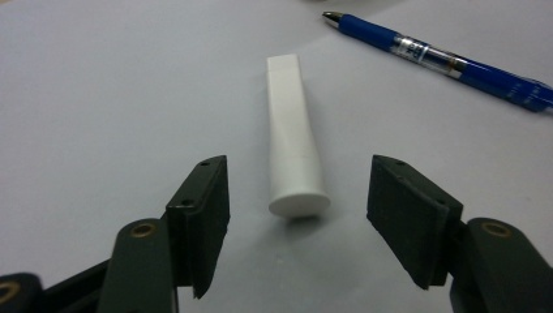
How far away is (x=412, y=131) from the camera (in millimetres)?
152

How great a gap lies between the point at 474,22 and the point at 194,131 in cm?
19.6

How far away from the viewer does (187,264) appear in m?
0.070

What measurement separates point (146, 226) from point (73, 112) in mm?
163

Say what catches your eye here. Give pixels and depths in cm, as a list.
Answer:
- short white tube (294,137): 13.1 cm

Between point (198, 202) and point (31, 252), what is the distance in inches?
5.05

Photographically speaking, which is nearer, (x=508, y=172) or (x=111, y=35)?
(x=508, y=172)

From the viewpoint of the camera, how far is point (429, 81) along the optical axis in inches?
6.59

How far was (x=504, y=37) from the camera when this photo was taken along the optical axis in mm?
178

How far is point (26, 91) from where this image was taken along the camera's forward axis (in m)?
0.200

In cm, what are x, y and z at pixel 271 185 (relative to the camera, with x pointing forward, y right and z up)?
(12.2, -0.2, -1.2)

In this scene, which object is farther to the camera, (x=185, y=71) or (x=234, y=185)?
(x=185, y=71)

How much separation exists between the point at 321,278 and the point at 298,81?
0.098 meters

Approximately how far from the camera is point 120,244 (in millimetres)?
61

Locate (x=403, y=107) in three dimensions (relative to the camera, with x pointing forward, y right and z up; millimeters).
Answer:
(160, 72, 28)

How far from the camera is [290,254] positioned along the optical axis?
0.417 feet

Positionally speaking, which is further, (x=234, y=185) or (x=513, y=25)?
(x=513, y=25)

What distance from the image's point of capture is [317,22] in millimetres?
204
